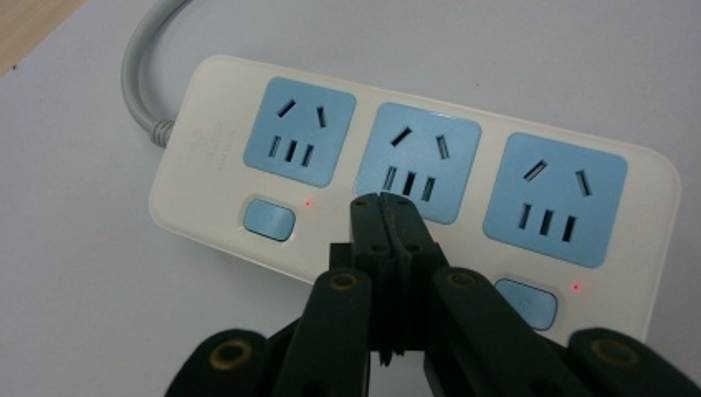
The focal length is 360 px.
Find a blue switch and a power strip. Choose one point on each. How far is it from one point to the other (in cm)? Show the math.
Blue switch: pixel (268, 219), depth ≈ 12.3 cm
Power strip: pixel (546, 202), depth ≈ 10.6 cm
Gap in the image plane ≈ 8.6 cm
Depth gap = 12.3 − 10.6 = 1.7 cm
Straight-line distance = √(gap in the image plane² + depth gap²) = √(8.6² + 1.7²) = 8.8 cm
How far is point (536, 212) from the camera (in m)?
0.106
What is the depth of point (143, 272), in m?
0.163
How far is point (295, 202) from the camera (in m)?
0.122
